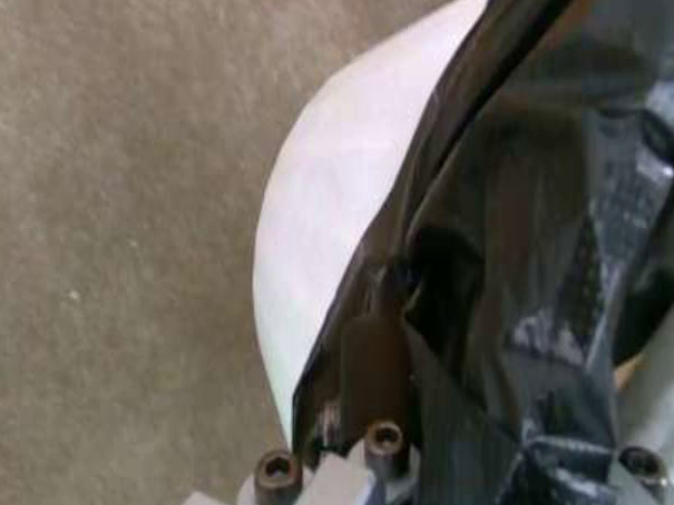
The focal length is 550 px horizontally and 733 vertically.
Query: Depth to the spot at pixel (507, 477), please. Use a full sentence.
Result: The z-distance from the camera to the spot at pixel (507, 477) is 7.0 centimeters.
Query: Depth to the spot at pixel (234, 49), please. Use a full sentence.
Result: The z-distance from the camera to the spot at pixel (234, 49) is 45.8 centimeters.
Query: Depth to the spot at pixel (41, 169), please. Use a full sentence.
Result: The z-distance from the camera to the spot at pixel (41, 169) is 37.3 centimeters.
